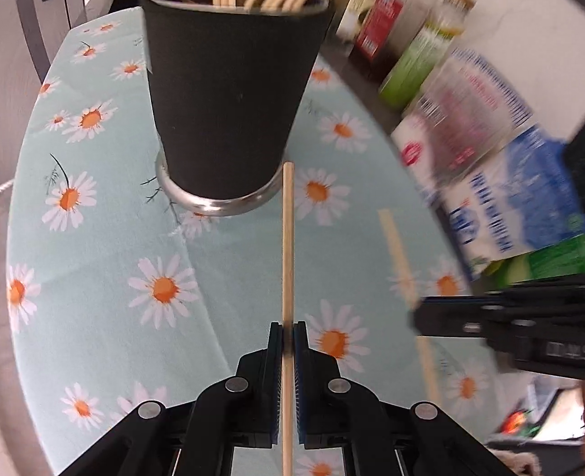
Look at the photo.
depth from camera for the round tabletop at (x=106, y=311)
17.0 cm.

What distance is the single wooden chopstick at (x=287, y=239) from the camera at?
12.7 cm.

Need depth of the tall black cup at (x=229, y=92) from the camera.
12.7 cm.

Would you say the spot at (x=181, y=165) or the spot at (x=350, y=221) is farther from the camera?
The spot at (x=350, y=221).

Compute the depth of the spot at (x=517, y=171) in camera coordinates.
20.4 cm.

